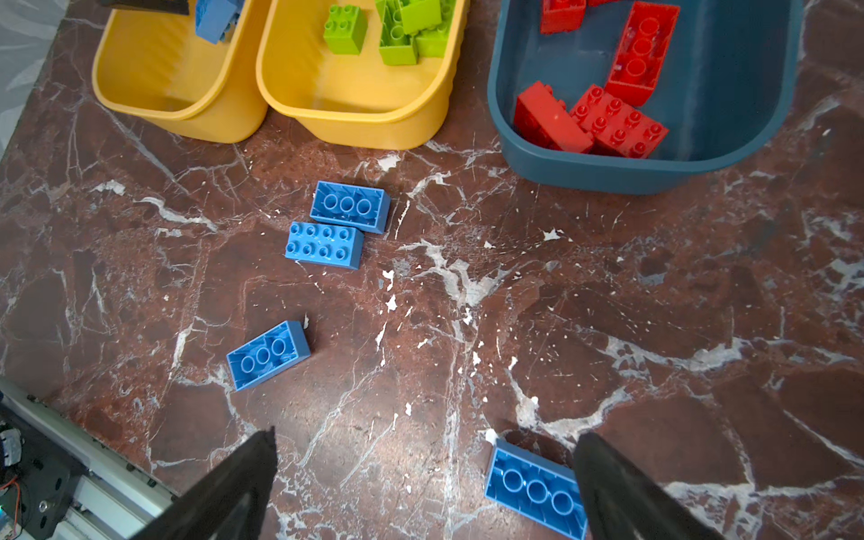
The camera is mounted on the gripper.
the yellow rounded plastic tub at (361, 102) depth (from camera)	29.8 centimeters
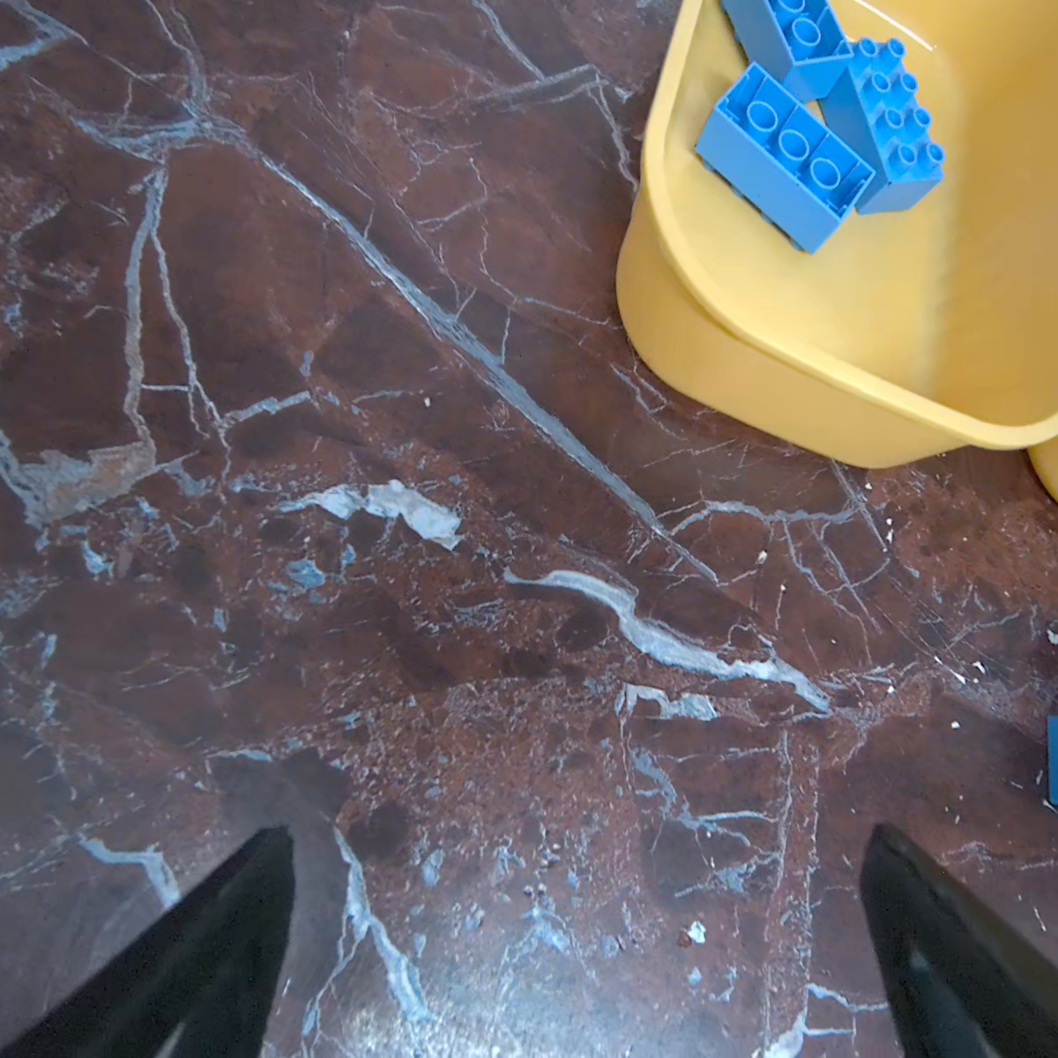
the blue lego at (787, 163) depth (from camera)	23.1 centimeters
